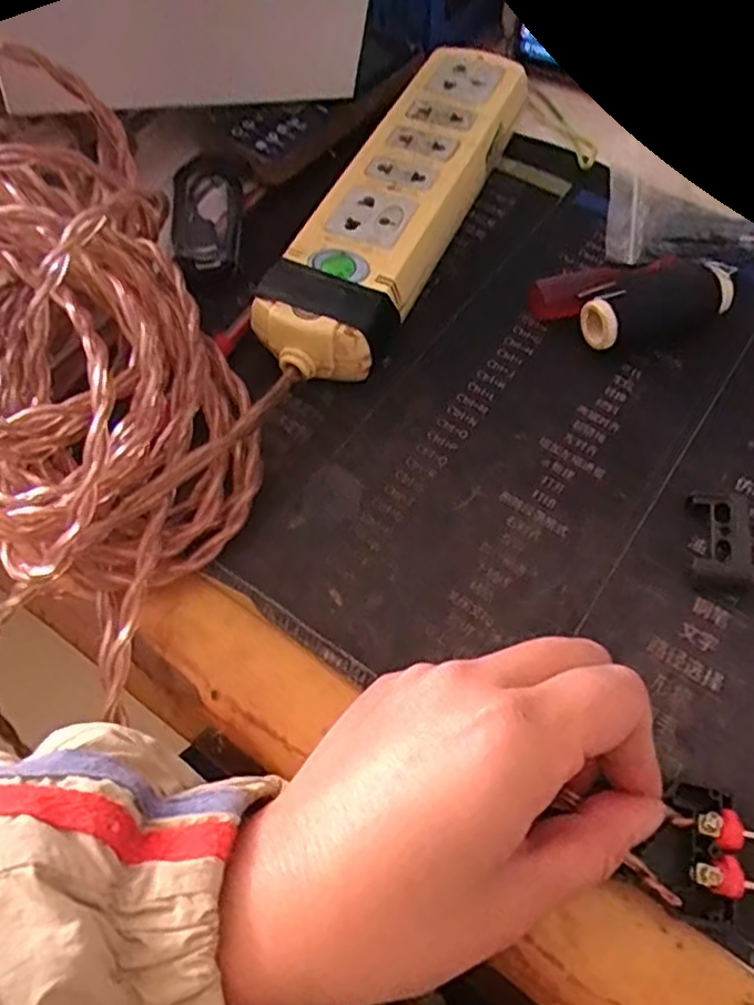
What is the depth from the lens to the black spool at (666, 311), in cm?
30.5
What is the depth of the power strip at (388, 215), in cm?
33.6
